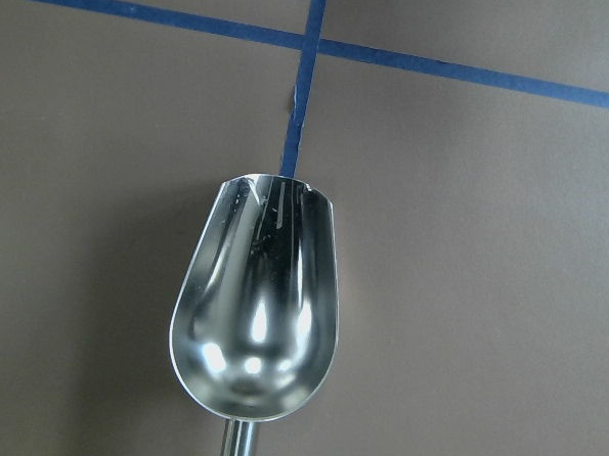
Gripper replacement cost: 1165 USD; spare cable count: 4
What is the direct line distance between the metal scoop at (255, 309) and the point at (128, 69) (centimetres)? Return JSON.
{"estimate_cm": 17.9}
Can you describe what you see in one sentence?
A shiny metal scoop lies on a brownish-grey surface crossed by dark blue lines.
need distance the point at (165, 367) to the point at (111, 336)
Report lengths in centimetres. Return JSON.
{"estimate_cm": 4.2}
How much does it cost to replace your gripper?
1165 USD
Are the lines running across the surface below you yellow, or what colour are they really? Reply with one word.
Blue
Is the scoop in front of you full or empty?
The scoop is empty.
